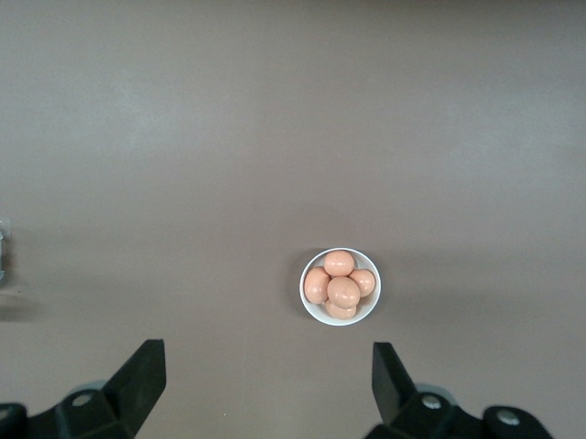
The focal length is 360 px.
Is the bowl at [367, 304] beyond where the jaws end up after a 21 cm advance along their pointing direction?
yes
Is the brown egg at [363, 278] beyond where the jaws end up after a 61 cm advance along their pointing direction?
no
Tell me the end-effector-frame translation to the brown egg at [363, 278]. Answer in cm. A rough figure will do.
Move 11 cm to the right, 7 cm down and 35 cm forward.
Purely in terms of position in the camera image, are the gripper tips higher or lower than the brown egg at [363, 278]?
In the camera image, the gripper tips appear lower than the brown egg at [363, 278].
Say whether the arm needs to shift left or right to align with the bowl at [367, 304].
I'd say right.
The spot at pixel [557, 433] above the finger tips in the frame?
No.
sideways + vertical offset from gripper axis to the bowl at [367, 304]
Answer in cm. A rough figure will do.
Aligning the claw with the bowl at [367, 304] in the gripper's own frame takes 12 cm to the right and 11 cm down.
